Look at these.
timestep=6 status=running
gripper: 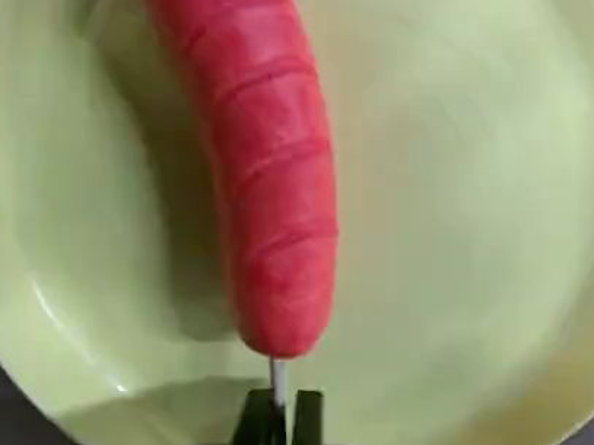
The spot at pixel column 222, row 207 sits 12.3 centimetres from the camera.
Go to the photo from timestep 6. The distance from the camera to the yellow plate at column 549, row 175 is 14.8 centimetres.
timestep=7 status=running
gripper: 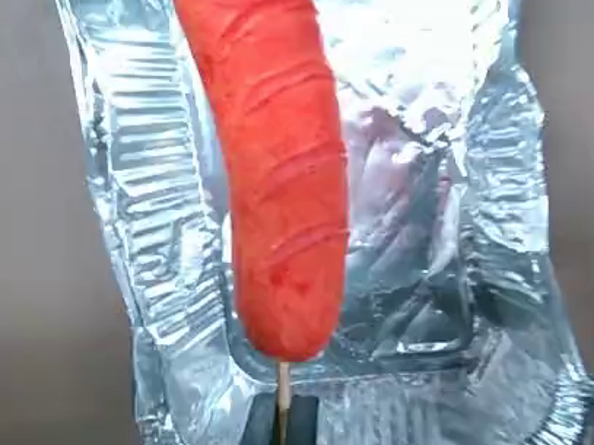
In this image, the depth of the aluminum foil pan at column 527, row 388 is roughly 18.9 centimetres.
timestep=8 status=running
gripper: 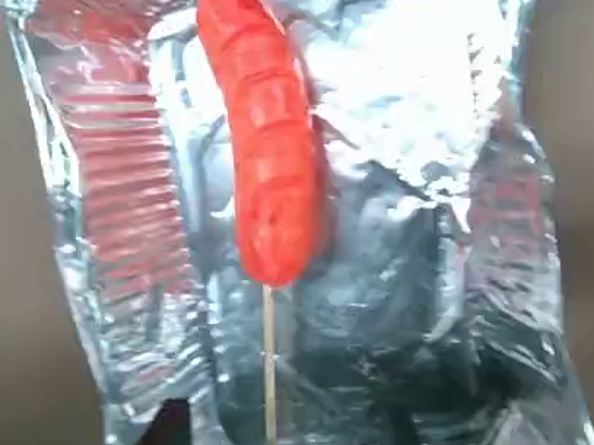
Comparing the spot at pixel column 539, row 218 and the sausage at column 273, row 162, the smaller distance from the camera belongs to the spot at pixel column 539, row 218.
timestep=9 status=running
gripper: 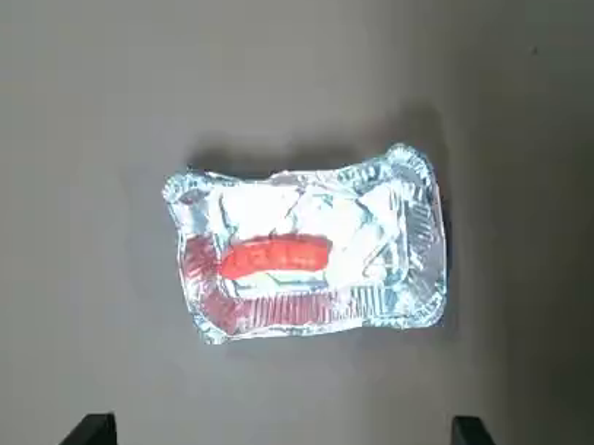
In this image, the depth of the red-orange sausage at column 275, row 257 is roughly 51.0 centimetres.
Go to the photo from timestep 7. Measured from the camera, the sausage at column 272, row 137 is 10.8 centimetres away.
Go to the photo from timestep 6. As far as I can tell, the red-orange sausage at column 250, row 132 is 11.4 centimetres from the camera.
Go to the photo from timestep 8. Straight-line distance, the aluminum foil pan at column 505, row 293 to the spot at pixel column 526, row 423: 4.7 centimetres.
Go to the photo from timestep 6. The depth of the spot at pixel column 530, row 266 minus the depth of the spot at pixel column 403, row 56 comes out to 2.2 centimetres.
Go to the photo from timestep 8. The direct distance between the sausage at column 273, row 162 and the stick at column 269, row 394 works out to 9.1 centimetres.
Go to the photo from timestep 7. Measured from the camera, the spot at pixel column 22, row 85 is 23.8 centimetres away.
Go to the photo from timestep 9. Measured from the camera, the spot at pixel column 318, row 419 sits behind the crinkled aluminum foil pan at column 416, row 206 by 7.4 centimetres.
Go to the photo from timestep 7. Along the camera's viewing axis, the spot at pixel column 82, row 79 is 18.7 centimetres out.
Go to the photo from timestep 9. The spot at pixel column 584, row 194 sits 49.1 centimetres from the camera.
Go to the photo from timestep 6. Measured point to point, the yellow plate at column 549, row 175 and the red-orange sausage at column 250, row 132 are 8.4 centimetres apart.
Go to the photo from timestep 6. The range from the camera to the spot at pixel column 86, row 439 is 15.3 centimetres.
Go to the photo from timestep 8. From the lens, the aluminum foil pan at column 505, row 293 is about 17.0 centimetres away.
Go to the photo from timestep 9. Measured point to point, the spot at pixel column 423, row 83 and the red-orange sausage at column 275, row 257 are 19.9 centimetres apart.
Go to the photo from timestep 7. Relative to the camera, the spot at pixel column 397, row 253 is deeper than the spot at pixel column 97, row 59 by 3.2 centimetres.
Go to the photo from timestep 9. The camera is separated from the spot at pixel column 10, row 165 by 52.5 centimetres.
